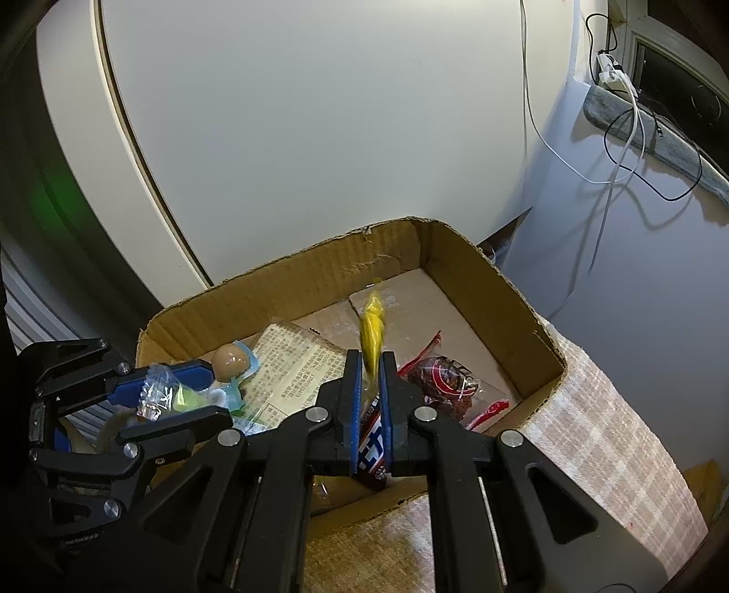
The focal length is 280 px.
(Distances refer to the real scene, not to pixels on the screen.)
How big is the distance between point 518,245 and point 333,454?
72.9 centimetres

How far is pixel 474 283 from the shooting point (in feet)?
0.674

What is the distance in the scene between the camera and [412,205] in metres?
0.300

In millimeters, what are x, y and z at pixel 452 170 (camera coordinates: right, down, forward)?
(100, -139, 302)

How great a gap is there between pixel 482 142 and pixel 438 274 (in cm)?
19.4

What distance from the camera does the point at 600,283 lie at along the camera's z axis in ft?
1.537

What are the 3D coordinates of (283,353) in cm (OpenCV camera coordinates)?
(-5.6, 4.4, 17.6)

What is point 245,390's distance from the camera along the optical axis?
158 millimetres

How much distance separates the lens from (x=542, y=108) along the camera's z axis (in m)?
0.321

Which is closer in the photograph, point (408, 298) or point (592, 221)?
point (408, 298)

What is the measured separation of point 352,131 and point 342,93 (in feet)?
0.111

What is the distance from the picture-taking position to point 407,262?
0.828 feet

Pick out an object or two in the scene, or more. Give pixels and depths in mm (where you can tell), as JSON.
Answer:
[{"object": "blurred yellow packet", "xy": [372, 329]}, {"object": "round brown snack", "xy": [230, 358], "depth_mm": 160}, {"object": "red packet", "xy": [447, 379], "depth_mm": 157}, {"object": "open cardboard box", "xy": [456, 256], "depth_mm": 216}, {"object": "checked tablecloth", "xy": [615, 434]}]

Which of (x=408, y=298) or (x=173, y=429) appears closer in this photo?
(x=173, y=429)

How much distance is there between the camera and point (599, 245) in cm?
43.9

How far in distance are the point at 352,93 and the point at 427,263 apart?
16.2 cm

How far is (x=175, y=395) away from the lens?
99 millimetres

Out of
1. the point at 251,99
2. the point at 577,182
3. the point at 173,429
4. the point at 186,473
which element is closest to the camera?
the point at 186,473
